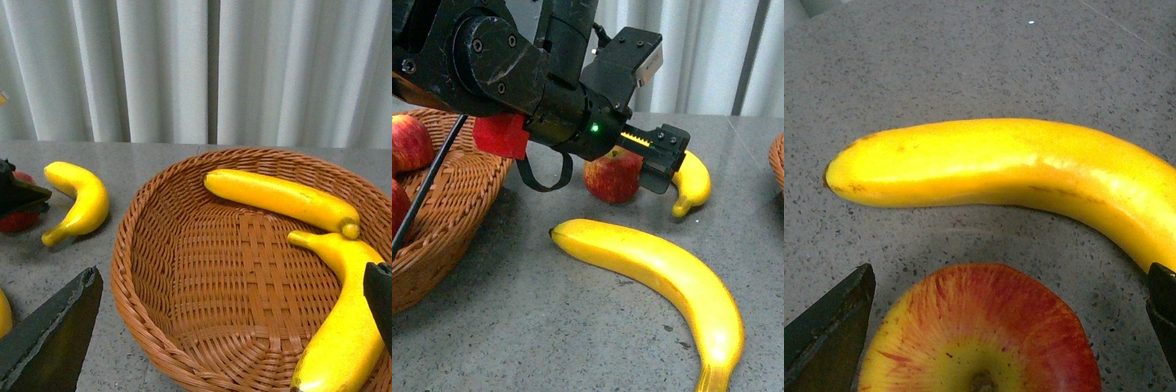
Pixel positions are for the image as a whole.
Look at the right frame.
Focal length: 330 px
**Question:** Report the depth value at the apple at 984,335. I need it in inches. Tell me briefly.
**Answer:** Roughly 3.3 in.

